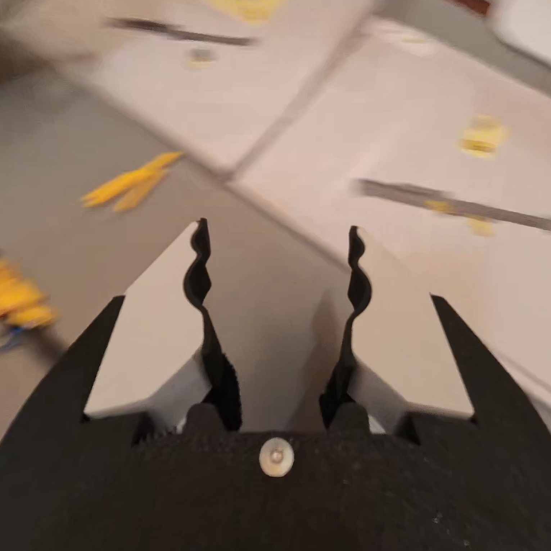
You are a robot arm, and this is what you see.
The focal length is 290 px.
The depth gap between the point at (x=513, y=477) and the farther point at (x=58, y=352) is 5.8 inches.
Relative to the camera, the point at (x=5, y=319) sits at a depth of 8.0 inches.
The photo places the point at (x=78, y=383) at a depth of 2.7 inches.
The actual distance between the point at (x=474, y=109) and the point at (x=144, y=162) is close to 9.9 inches.
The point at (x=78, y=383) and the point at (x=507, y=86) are 12.1 inches apart.
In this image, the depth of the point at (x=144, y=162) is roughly 8.6 inches.
